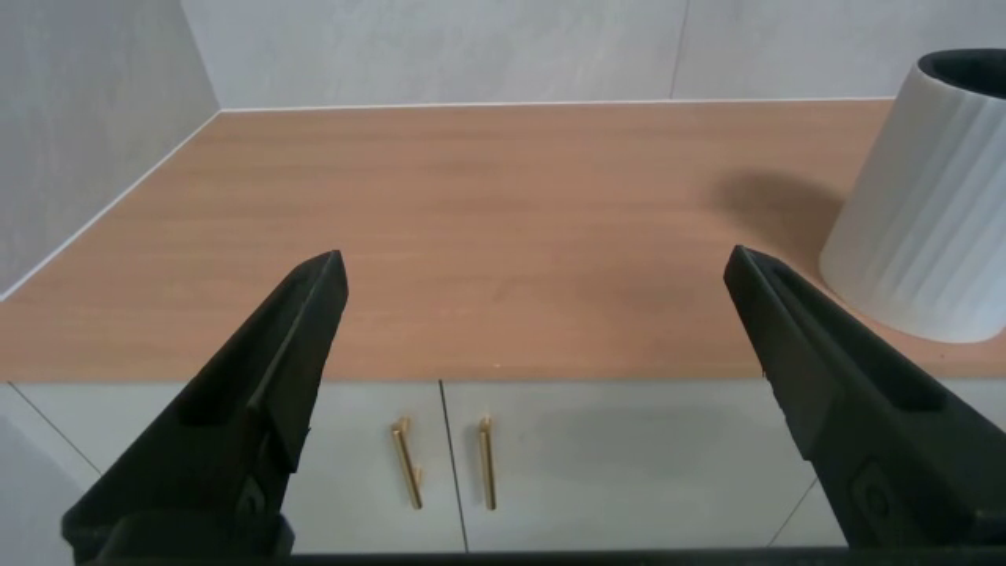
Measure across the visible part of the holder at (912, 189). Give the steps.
Actual size ≈ 22.5 cm
Opposite edges: (912, 69), (912, 335)
Size in pixels = 335 - 69 = 266 px
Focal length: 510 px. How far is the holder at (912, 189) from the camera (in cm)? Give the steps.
Distance from the camera = focal length × actual size / size in pixels = 510 × 22.5 / 266 = 43.1 cm
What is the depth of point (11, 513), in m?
0.510
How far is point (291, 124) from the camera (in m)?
0.855
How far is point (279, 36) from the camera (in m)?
0.831
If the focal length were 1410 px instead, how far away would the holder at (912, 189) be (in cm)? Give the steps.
Distance from the camera = focal length × actual size / size in pixels = 1410 × 22.5 / 266 = 119.3 cm
